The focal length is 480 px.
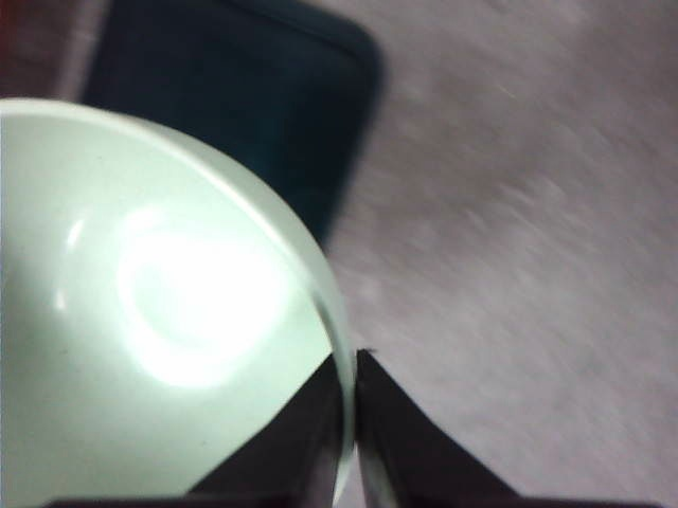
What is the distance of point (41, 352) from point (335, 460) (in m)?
0.111

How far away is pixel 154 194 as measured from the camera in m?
0.142

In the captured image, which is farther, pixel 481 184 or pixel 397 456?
pixel 481 184

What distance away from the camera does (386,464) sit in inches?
2.95

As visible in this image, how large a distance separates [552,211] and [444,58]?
0.331 feet

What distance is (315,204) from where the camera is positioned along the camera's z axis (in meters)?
0.269

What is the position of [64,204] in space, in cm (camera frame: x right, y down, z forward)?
(-8.4, -1.4, 14.2)

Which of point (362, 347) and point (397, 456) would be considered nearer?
point (397, 456)

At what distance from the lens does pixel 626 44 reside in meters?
0.249

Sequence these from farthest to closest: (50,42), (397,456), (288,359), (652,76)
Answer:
(50,42), (652,76), (288,359), (397,456)

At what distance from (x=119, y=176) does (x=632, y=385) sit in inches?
10.64

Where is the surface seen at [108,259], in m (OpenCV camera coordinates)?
(-0.077, 0.002, 0.155)

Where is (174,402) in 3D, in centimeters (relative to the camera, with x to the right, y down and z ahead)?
(-5.9, 5.1, 16.3)

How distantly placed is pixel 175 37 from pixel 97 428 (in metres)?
0.212

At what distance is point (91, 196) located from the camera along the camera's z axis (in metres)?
0.142

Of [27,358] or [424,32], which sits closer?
[27,358]

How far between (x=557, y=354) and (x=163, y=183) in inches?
8.82

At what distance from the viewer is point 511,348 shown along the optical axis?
26.7 cm

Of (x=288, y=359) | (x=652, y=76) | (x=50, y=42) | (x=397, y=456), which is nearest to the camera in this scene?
(x=397, y=456)

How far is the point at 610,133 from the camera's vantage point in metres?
0.254

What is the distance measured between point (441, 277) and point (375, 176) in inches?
2.67

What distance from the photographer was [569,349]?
264 mm

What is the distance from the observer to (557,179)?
10.16 inches
